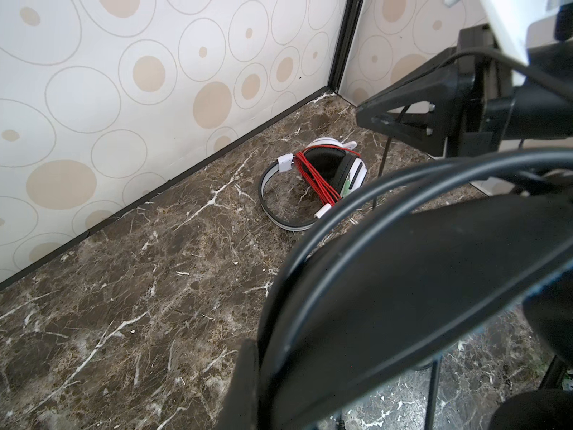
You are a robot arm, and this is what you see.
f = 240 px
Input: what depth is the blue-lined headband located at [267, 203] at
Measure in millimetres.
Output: 542
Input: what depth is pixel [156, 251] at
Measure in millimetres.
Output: 464
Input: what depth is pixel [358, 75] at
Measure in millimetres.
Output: 744
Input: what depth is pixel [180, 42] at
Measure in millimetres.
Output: 409
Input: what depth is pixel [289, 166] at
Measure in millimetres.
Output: 547
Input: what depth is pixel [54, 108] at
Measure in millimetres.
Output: 334
